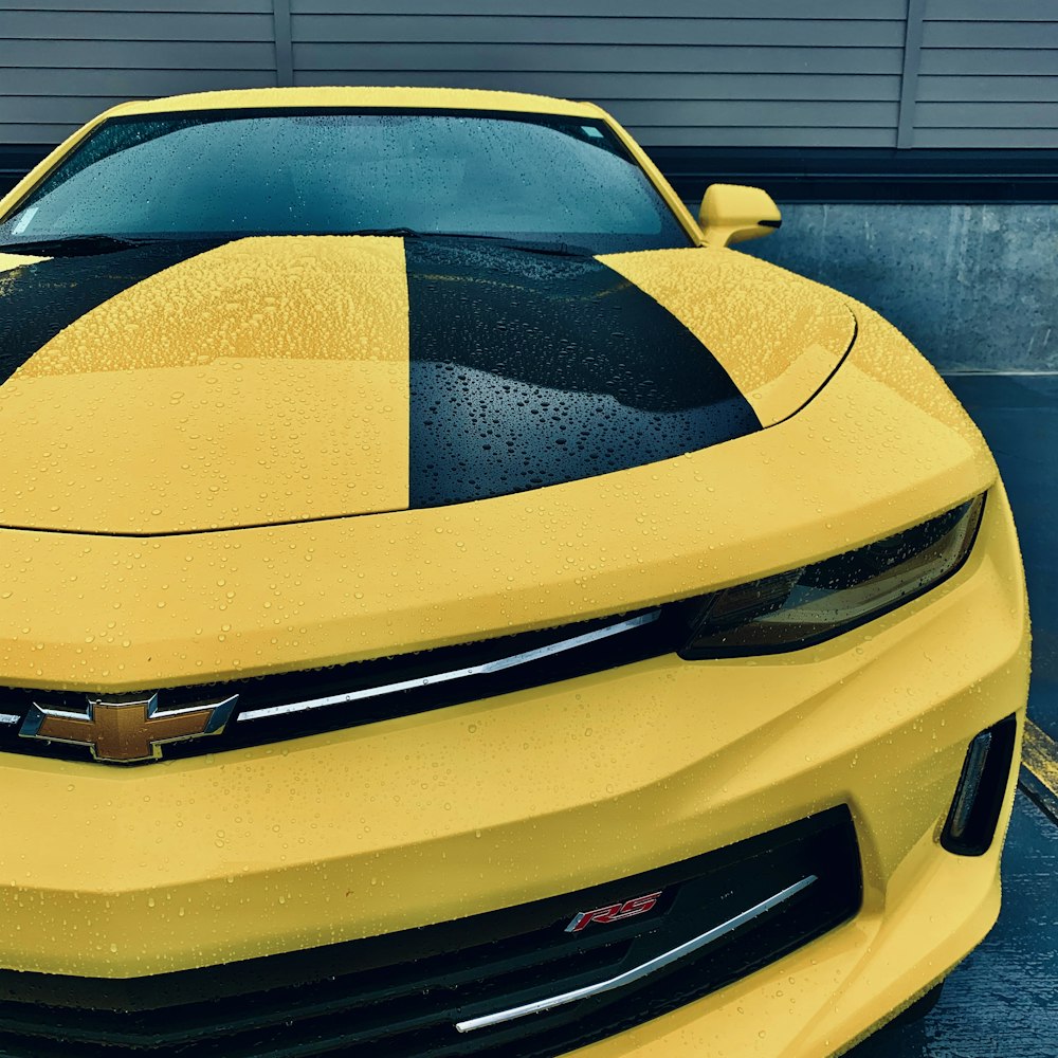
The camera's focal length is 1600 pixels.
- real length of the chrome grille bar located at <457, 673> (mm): 489
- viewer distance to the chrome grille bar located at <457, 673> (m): 1.805
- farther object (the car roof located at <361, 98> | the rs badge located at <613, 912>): car roof
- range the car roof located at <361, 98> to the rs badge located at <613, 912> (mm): 1982
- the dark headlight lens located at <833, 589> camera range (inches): 76.5
